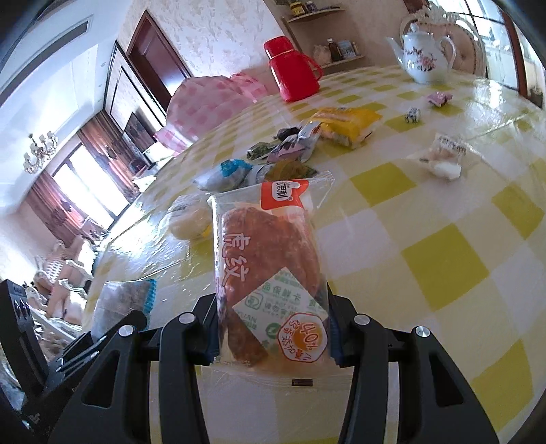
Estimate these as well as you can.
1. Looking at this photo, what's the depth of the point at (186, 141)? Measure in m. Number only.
1.132
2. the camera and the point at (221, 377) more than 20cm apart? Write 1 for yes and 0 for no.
0
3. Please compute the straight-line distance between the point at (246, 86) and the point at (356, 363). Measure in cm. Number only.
152.0
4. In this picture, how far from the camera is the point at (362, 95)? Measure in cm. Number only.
40.1
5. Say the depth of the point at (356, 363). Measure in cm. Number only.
6.0
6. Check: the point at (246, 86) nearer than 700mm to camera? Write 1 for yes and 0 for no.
0
